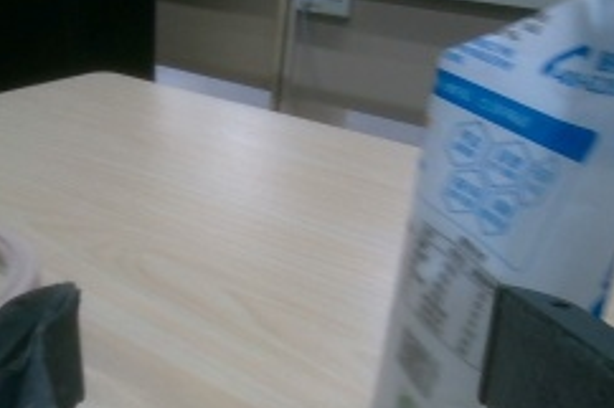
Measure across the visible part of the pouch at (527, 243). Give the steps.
Physical span: about 6.1 cm
Endpoints: (414, 190), (612, 283)
Span in pixels = sqrt((612 - 414)^2 + (283 - 190)^2) = 219 px
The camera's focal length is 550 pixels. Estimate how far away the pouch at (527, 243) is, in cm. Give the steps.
Depth = focal length * physical span / span in pixels = 550 * 6.1 / 219 = 15.3 cm
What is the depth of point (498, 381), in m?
0.09
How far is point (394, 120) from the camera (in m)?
1.63
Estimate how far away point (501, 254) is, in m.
0.14
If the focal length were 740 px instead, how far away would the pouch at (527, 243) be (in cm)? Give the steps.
Depth = focal length * physical span / span in pixels = 740 * 6.1 / 219 = 20.6 cm
